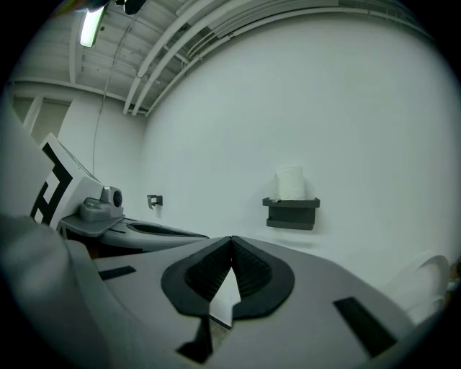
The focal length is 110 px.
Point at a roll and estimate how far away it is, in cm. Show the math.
Location: (290, 183)
Edge pixels: (287, 166), (288, 200)
Size in pixels = sqrt((288 - 287)^2 + (200 - 166)^2) = 34 px
Physical size ≈ 9.9 cm
Depth = focal length * physical size / size in pixels = 110 * 9.9 / 34 = 32.0 cm
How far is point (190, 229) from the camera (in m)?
0.675
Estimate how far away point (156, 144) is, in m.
1.139
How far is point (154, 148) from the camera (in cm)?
117.5
